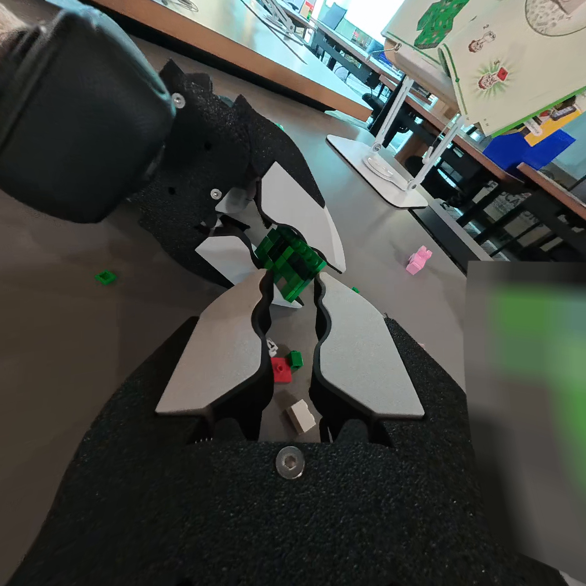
### Give an estimate of the distance between pixel (533, 217) and pixel (308, 117). [centimeters] Tell me briefly.
In the real scene, pixel (533, 217) and pixel (308, 117) are separated by 309.1 cm, point to point.

### Quick one: depth of pixel (533, 217), in centimeters? Tell me briefly.
Seen from the camera, pixel (533, 217) lies at a depth of 247.6 cm.

### Is pixel (0, 208) more remote from the camera than pixel (308, 117)? (yes/no)
no

